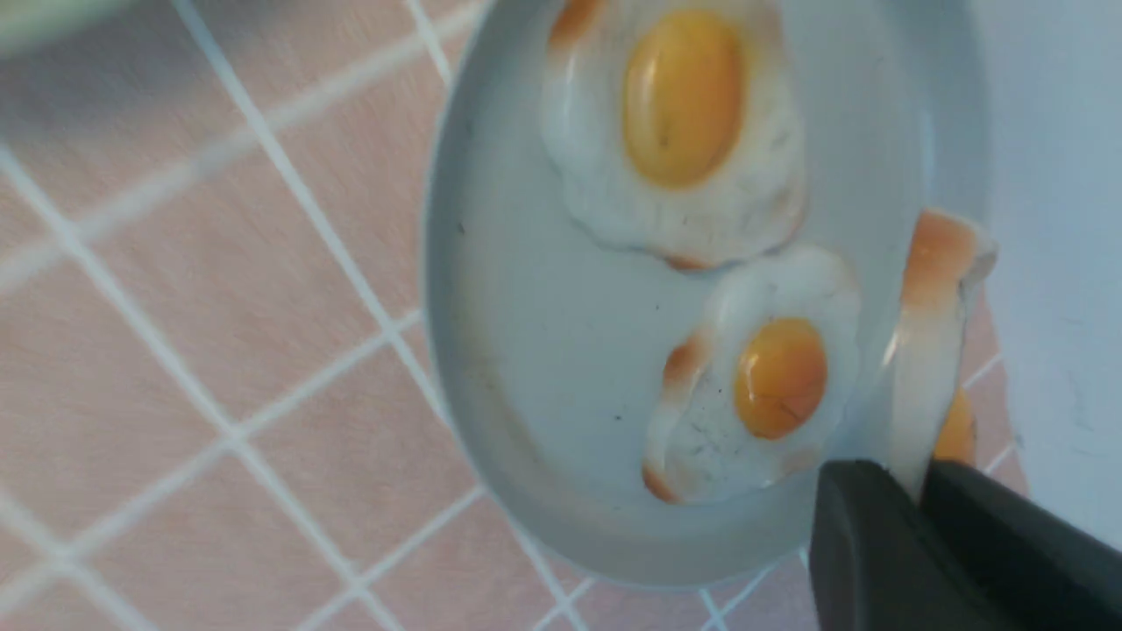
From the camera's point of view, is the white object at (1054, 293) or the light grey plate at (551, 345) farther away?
the white object
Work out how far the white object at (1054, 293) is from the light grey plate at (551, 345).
about 20.5 cm
